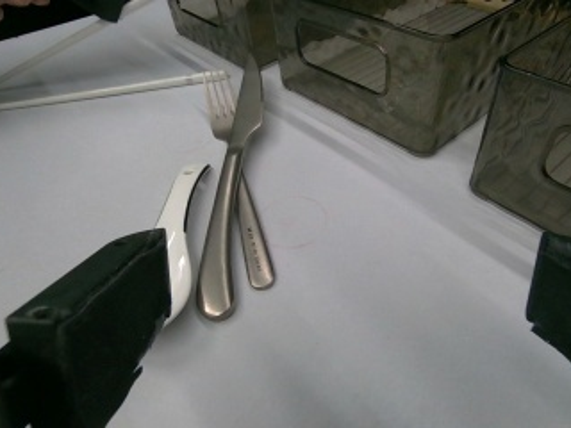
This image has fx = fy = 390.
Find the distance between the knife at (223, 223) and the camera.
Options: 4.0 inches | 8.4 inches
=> 8.4 inches
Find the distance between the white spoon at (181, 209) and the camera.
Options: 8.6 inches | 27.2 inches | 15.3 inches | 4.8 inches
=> 8.6 inches
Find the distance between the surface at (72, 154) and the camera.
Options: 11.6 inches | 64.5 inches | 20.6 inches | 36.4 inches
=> 11.6 inches
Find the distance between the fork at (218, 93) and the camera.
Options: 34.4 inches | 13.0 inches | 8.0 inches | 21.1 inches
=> 13.0 inches
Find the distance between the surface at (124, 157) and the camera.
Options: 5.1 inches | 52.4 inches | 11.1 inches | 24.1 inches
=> 11.1 inches
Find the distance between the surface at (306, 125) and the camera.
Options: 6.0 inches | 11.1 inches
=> 11.1 inches
